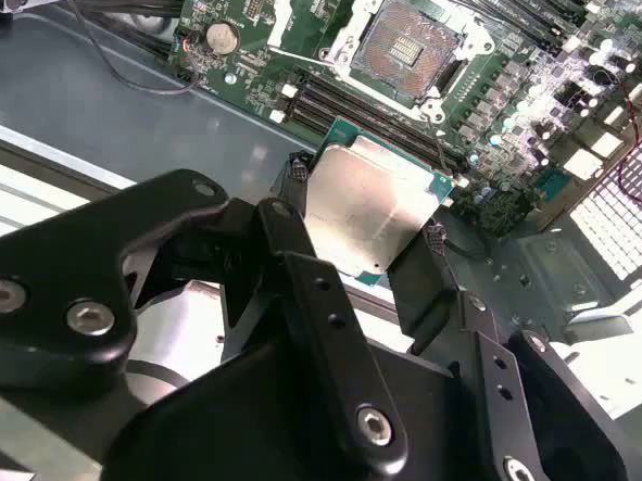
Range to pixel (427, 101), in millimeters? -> 303 millimeters
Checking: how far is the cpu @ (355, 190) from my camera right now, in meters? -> 0.15 meters
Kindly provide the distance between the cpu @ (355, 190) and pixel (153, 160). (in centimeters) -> 13 centimeters
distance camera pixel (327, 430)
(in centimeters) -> 6 centimeters
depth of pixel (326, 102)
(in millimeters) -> 310 millimeters
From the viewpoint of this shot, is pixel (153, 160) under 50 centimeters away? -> Yes
